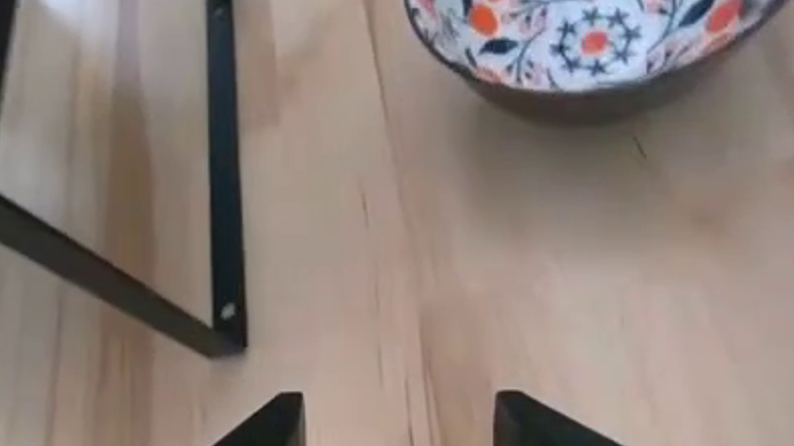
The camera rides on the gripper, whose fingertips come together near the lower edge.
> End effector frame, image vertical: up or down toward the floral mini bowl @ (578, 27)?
up
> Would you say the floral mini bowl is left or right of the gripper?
right
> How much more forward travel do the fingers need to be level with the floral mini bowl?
about 16.9 cm
